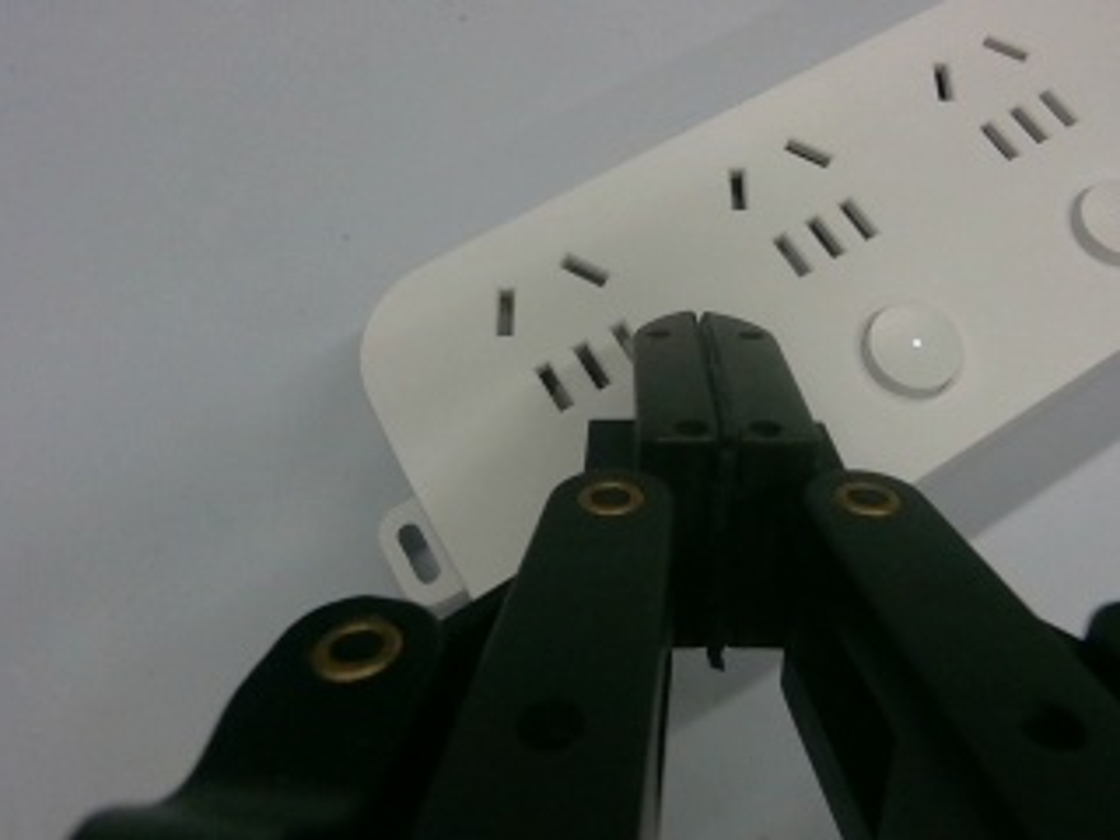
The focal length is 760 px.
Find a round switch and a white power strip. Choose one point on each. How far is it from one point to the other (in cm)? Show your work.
Round switch: pixel (915, 344), depth: about 11.3 cm
White power strip: pixel (992, 194), depth: about 12.3 cm
Offset across the image: about 3.0 cm
Depth offset = 12.3 - 11.3 = 1.0 cm
Total distance = sqrt(offset across the image^2 + depth offset^2) = sqrt(3.0^2 + 1.0^2) = 3.2 cm
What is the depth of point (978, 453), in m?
0.142
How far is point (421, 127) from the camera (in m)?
0.164
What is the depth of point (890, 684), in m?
0.060
